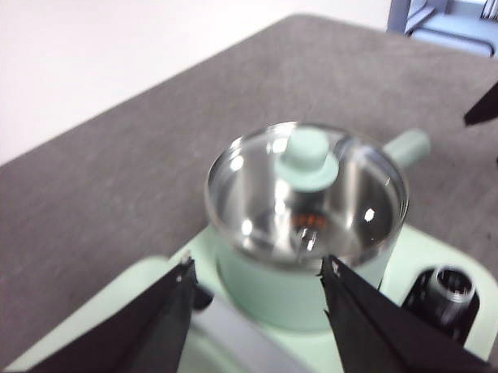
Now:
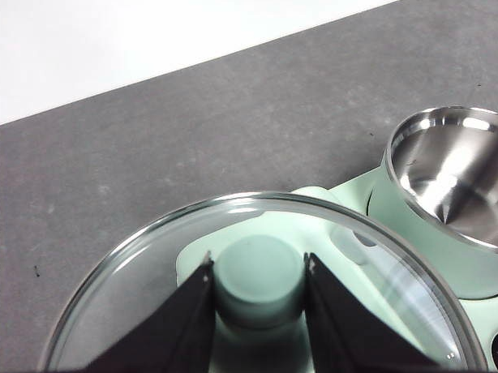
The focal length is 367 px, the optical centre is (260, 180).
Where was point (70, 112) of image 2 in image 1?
out of view
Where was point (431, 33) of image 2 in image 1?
[260, 72]
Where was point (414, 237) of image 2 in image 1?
[250, 285]
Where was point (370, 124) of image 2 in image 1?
hidden
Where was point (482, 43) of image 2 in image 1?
[305, 70]
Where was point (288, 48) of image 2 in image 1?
[122, 116]
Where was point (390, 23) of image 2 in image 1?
[221, 71]
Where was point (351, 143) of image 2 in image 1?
[202, 195]
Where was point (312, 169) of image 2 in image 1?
[165, 235]
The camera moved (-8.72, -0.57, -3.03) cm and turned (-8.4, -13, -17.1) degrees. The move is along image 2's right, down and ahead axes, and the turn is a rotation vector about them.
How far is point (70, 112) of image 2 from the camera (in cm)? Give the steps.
Same point in image 1: out of view, so can't triangulate
Estimated depth: about 56.2 cm
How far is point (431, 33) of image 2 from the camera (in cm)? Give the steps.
Same point in image 1: (260, 72)
Lens distortion: small
With the camera's turn undone = (260, 72) rotated by (8.4, 13, 17.1) degrees = (390, 24)
Shift in x = 390 - 431 = -41 px
Pixels from centre = 390 - 260 = 130 px
Depth = (focal length * move right - pixels from centre * move ahead) / shift = (367 * (-8.72) - 130 * (-3.03)) / (-41) = (-3200.24 - (-393.9)) / (-41) = -2806.34 / (-41) = 68.4 cm
